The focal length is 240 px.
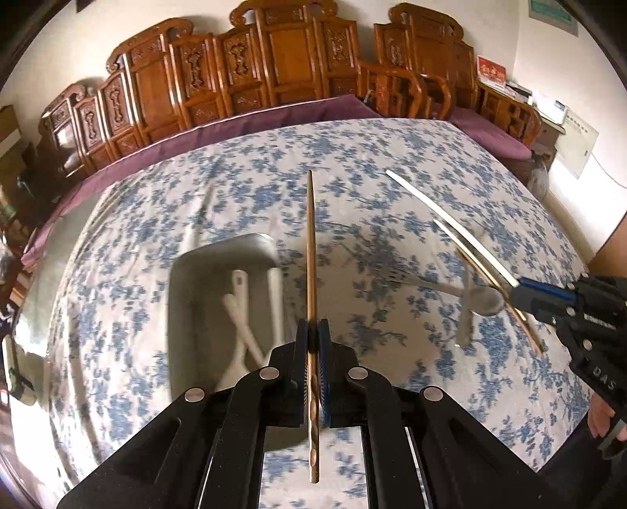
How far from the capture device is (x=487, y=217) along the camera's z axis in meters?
0.325

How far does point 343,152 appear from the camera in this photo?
44.2 cm

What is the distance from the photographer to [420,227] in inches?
12.44

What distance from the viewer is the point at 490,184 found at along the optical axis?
1.248 feet

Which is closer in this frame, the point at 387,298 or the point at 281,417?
the point at 281,417

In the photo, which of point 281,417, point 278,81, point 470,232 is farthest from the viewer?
point 278,81

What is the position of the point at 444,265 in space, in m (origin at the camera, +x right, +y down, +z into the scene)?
(0.168, -0.002, 0.277)

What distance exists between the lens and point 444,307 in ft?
0.802

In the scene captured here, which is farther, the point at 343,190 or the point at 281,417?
the point at 343,190

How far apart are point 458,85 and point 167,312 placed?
1.701 metres

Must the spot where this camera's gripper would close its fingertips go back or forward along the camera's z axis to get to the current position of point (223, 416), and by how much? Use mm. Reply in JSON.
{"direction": "back", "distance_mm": 66}

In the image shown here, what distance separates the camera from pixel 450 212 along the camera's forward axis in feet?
1.091

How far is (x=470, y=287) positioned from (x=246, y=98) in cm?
118.9

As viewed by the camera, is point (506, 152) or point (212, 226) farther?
point (506, 152)

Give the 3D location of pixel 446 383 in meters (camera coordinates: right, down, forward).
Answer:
(0.135, 0.118, 0.196)

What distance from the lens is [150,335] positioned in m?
0.242

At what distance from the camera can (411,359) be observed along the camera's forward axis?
0.707ft

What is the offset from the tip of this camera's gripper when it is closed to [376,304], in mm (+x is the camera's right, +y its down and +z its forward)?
(70, 6, 124)

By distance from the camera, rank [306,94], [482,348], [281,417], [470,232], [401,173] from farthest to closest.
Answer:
1. [306,94]
2. [401,173]
3. [470,232]
4. [482,348]
5. [281,417]

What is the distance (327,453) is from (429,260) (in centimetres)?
24.9

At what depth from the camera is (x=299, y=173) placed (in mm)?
402

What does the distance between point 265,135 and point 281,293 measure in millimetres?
441

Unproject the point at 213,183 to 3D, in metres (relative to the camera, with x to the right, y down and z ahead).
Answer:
(-0.187, -0.156, 0.407)

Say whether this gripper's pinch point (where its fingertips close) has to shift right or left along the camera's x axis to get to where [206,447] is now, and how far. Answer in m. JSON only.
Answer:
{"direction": "left", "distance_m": 0.031}

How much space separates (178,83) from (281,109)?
561 millimetres

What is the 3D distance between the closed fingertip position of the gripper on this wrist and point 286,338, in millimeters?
113

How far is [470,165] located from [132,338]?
68.9 centimetres
